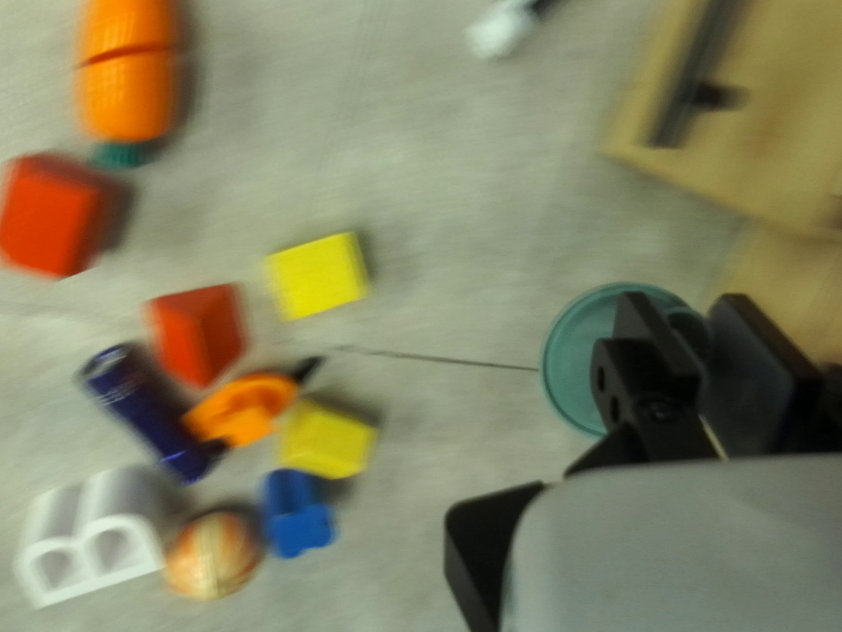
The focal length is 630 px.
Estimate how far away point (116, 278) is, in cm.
30.9
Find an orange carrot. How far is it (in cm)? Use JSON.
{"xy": [129, 70], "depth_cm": 24.0}
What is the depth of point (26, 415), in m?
0.328
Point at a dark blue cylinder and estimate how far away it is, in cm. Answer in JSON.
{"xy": [144, 410], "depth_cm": 32.1}
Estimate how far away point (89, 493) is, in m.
0.351
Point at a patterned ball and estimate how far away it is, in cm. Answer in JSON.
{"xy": [214, 555], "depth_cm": 36.1}
